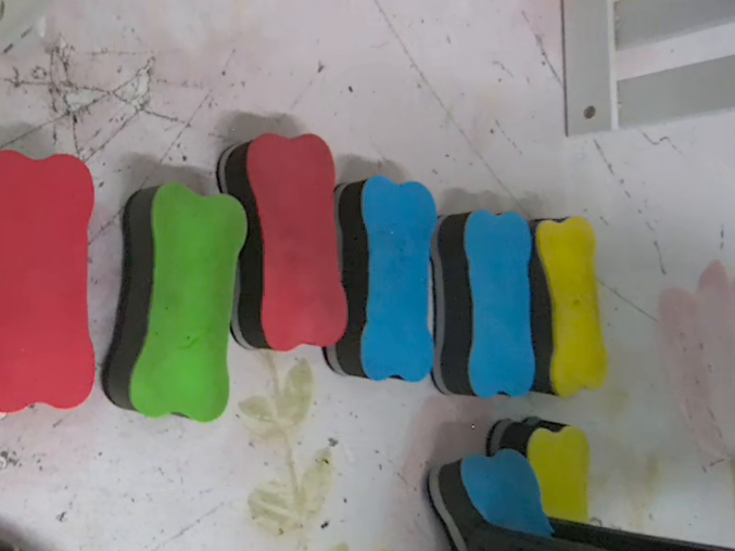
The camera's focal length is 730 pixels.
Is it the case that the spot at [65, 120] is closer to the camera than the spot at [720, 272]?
yes
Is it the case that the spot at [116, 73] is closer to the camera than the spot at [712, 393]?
yes
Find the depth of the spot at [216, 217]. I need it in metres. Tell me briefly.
Close to 0.243 m.
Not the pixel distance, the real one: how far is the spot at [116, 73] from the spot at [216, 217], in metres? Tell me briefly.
Best guess: 0.059 m.
